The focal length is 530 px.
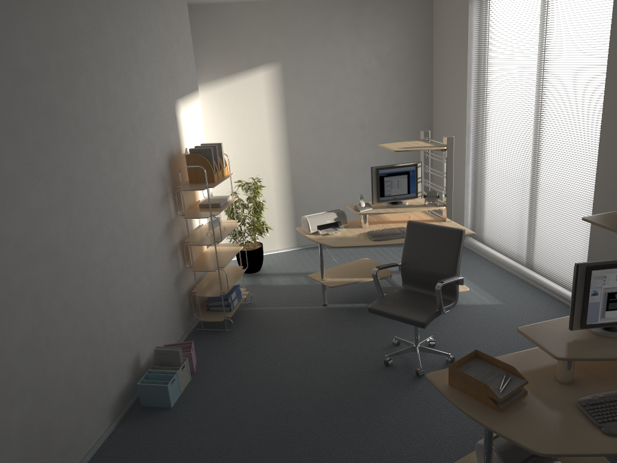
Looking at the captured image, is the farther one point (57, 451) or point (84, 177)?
point (84, 177)

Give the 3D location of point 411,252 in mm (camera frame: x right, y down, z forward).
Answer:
(832, 173, 4327)

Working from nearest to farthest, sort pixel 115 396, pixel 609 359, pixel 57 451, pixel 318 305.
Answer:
pixel 609 359 < pixel 57 451 < pixel 115 396 < pixel 318 305

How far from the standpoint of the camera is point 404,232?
499 centimetres

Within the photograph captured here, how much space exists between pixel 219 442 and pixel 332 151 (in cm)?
407

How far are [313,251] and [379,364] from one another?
2.72 m

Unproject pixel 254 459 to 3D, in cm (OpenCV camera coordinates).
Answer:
(-34, 144, 338)

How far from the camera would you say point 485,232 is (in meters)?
6.27

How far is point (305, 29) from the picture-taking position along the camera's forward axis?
619cm

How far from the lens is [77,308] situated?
3418 millimetres

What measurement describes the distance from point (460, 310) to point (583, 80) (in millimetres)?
2267

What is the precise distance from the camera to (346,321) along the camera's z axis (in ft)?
16.4

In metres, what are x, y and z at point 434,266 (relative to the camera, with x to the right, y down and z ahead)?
(0.99, 0.27, 4.20)

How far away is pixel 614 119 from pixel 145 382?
13.5ft

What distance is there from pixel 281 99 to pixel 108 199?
3.12 metres

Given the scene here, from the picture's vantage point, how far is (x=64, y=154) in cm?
330

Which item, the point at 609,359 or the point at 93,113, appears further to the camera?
the point at 93,113

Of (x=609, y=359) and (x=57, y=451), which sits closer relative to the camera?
(x=609, y=359)

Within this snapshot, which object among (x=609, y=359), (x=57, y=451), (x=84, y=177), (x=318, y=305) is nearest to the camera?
(x=609, y=359)

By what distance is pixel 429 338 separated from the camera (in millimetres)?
4453

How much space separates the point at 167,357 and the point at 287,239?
2.99 meters

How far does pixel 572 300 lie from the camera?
9.03 feet

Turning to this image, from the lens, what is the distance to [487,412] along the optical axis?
254 cm
